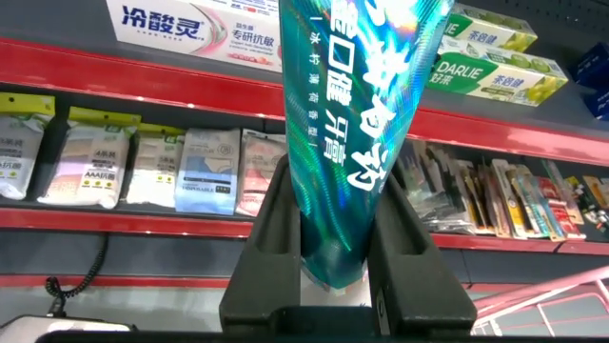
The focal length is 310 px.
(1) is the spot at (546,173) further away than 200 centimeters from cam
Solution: no
